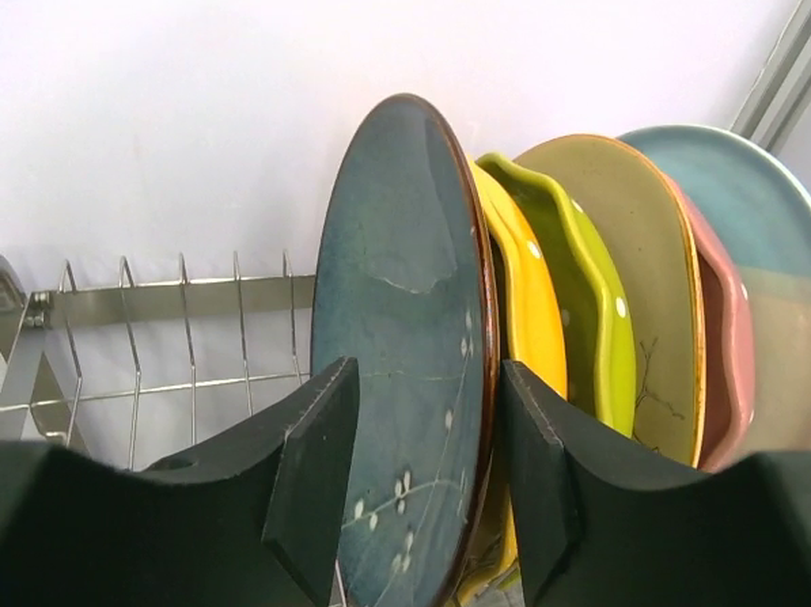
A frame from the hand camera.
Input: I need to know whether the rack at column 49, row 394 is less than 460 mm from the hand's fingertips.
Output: yes
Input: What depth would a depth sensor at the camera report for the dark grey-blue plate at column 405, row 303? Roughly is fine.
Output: roughly 218 mm
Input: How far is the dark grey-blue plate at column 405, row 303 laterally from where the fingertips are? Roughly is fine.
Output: 10 mm to the left
